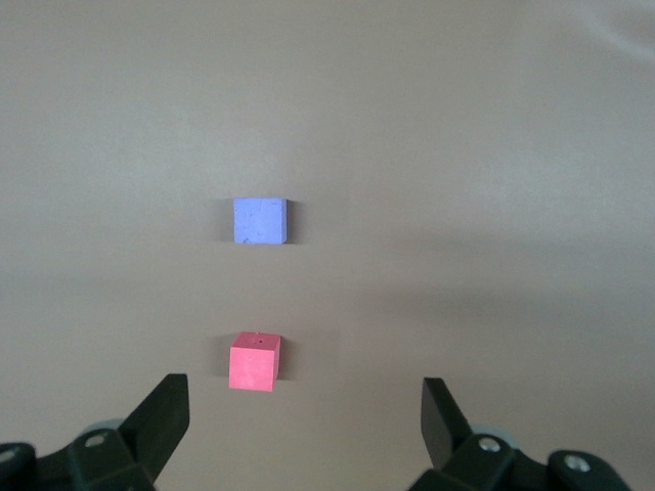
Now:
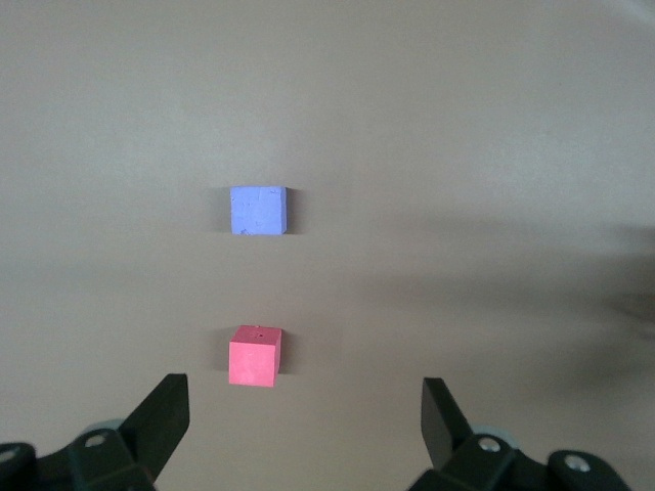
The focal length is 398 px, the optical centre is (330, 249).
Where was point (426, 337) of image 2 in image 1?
[420, 344]
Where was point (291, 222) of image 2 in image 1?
[291, 232]
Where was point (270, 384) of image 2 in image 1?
[269, 388]
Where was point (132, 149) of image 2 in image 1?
[141, 162]
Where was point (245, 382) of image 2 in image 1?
[244, 386]
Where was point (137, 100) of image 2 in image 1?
[147, 116]
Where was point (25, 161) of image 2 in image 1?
[38, 172]
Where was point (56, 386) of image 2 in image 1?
[60, 390]
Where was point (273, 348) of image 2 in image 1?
[273, 353]
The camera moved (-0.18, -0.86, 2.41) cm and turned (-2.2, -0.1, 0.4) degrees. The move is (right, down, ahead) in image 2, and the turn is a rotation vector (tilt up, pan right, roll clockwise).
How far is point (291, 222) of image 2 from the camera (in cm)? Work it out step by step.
Match in image 1: (291, 232)
Lens distortion: small
With the camera's turn undone = (291, 232) rotated by (2.2, 0.1, -0.4) degrees = (291, 217)
Disparity in y = 217 - 222 = -5 px, too small to triangulate
Depth ≈ 54.6 cm
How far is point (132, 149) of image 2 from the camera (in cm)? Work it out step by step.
Match in image 1: (141, 162)
Lens distortion: small
With the camera's turn undone = (141, 162) rotated by (2.2, 0.1, -0.4) degrees = (139, 147)
Disparity in x = 139 - 132 = 7 px, too small to triangulate
Depth ≈ 53.2 cm
